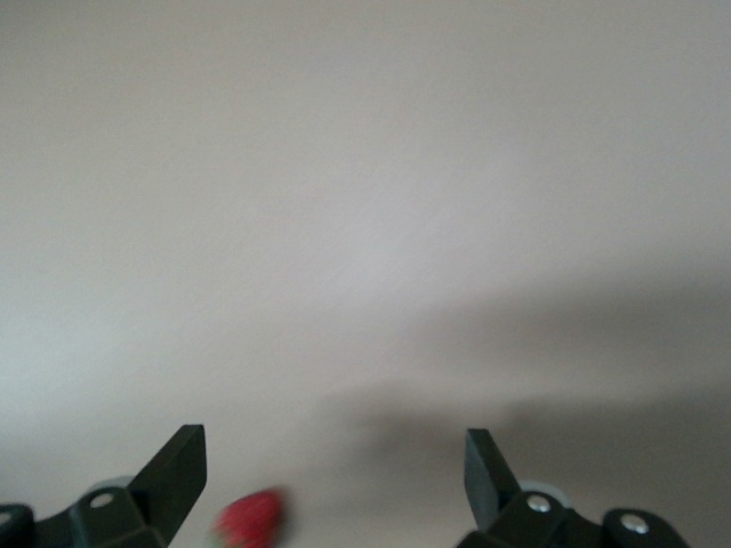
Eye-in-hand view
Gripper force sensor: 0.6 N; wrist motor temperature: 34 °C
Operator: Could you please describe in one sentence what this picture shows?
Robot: The picture shows a red strawberry between two black gripper fingers, near the bottom of a view of a plain, pale surface with soft shadows.
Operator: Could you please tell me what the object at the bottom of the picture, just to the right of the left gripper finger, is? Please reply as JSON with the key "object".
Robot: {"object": "strawberry"}
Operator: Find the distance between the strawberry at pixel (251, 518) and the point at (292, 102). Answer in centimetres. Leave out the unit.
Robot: 22.1
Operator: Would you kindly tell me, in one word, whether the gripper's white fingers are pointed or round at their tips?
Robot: Black
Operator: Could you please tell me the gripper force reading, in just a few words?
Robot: It is 0.6 N.
